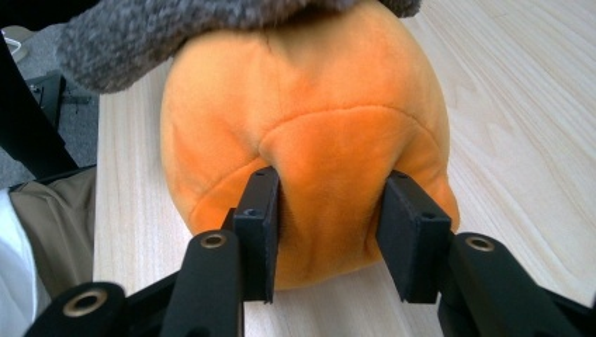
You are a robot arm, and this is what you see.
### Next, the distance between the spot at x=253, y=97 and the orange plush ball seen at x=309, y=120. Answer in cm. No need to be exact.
2 cm.

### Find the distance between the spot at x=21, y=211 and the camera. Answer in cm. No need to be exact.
25 cm.

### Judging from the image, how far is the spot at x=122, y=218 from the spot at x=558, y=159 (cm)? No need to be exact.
26 cm.

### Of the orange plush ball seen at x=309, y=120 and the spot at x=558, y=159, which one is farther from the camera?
The spot at x=558, y=159.

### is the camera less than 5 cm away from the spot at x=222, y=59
No.

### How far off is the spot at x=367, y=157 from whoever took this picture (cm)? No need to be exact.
8 cm.

